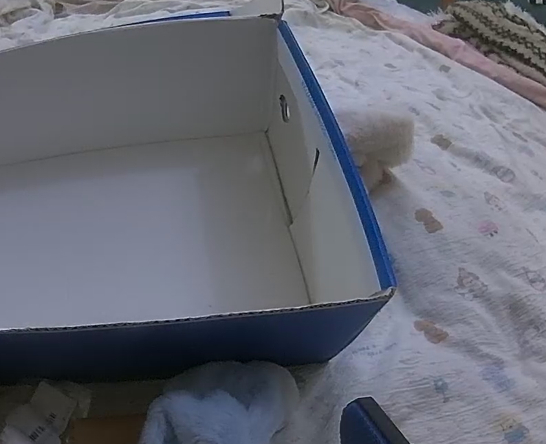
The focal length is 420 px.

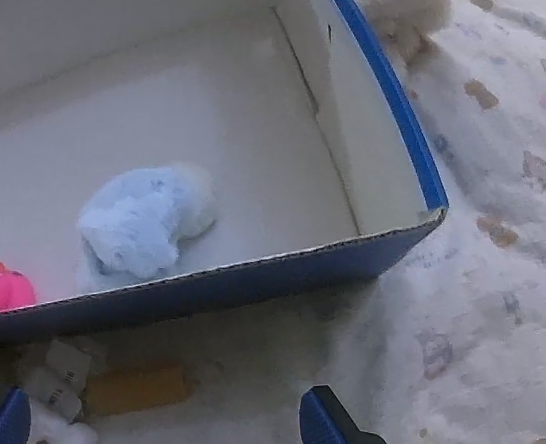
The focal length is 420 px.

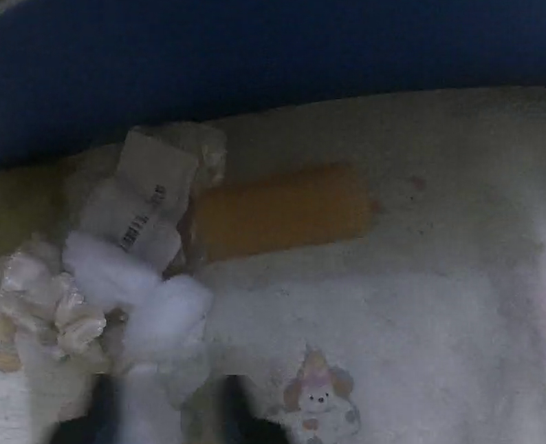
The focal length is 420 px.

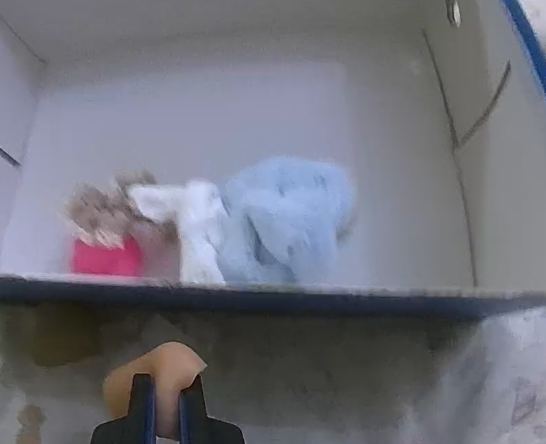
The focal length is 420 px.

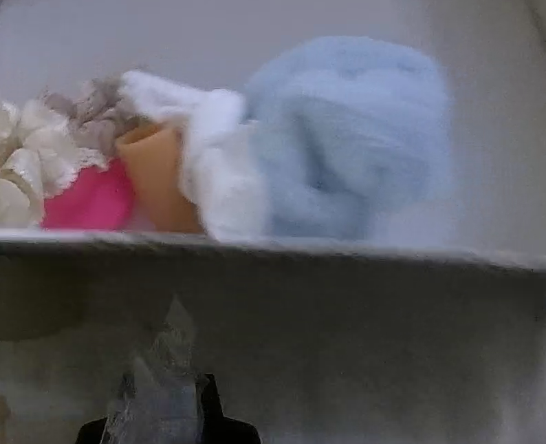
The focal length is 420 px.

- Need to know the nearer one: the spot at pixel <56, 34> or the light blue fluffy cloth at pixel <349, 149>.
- the light blue fluffy cloth at pixel <349, 149>
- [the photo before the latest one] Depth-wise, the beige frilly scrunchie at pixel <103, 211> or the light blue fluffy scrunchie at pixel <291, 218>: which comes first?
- the light blue fluffy scrunchie
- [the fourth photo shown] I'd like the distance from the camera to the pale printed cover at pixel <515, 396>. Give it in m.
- 0.197 meters
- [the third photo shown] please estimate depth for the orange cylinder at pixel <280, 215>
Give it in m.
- 0.128 meters
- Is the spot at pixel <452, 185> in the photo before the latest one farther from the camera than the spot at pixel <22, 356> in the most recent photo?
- yes
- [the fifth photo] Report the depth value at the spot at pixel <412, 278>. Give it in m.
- 0.158 meters
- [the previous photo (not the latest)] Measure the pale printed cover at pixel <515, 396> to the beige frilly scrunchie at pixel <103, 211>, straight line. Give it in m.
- 0.253 meters
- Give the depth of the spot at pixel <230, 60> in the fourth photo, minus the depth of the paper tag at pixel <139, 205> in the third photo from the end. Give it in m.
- 0.163 meters
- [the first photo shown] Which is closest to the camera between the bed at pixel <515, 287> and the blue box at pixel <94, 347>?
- the blue box
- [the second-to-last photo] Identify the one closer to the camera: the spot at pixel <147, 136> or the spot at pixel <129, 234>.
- the spot at pixel <129, 234>
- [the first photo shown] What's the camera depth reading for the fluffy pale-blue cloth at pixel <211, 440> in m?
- 0.167 meters
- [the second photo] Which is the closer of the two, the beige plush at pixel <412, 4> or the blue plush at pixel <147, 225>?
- the blue plush
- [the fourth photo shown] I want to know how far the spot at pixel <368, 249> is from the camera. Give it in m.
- 0.246 meters
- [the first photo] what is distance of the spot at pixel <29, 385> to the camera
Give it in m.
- 0.224 meters
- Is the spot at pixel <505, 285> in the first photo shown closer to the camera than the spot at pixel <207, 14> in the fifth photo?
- no
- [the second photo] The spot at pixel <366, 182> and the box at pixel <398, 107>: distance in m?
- 0.070 meters
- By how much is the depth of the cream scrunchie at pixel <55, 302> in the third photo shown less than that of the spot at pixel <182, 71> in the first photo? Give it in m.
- 0.213 meters
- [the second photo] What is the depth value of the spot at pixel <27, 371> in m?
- 0.211 meters
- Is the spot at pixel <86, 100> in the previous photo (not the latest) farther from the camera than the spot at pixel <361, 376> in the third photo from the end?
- yes
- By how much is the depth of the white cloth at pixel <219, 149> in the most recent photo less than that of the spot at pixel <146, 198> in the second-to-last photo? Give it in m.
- 0.095 meters
